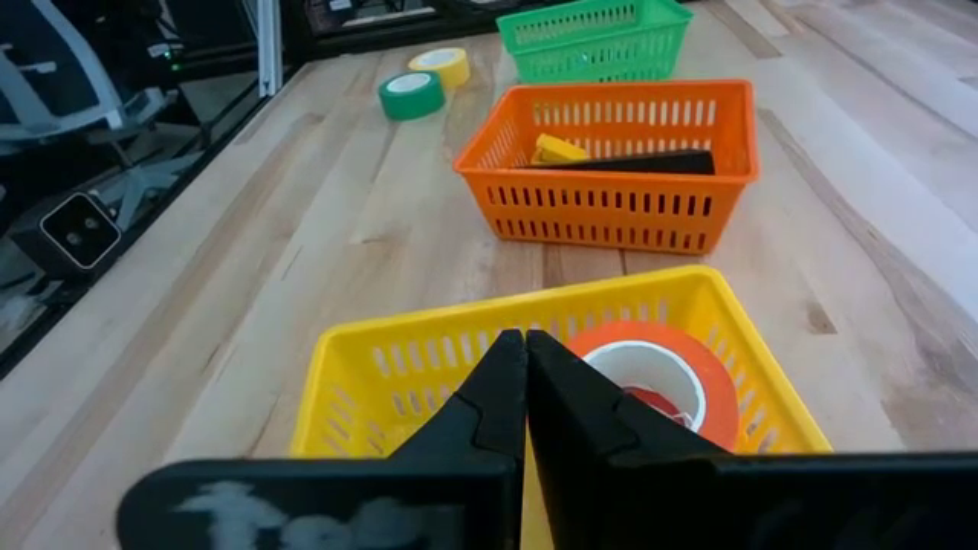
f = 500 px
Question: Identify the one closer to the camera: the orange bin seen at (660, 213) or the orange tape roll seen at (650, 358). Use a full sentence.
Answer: Of the orange tape roll seen at (650, 358) and the orange bin seen at (660, 213), the one nearer the lens is the orange tape roll.

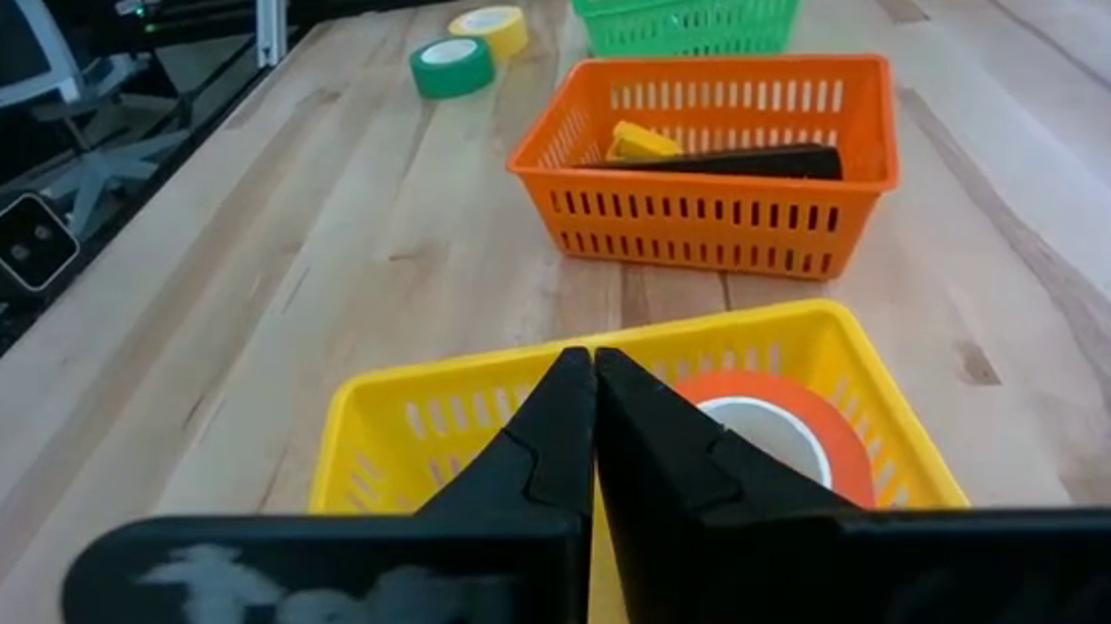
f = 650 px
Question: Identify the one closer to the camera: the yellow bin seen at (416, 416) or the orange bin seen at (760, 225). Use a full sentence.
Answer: Of the orange bin seen at (760, 225) and the yellow bin seen at (416, 416), the one nearer the lens is the yellow bin.

